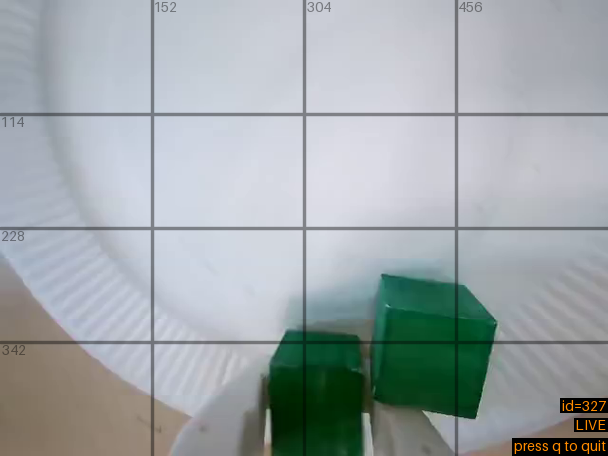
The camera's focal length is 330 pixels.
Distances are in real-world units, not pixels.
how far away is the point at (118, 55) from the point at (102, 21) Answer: around 1.0 centimeters
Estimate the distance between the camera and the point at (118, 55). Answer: around 10.4 centimeters
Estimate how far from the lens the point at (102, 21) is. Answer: around 10.1 centimeters
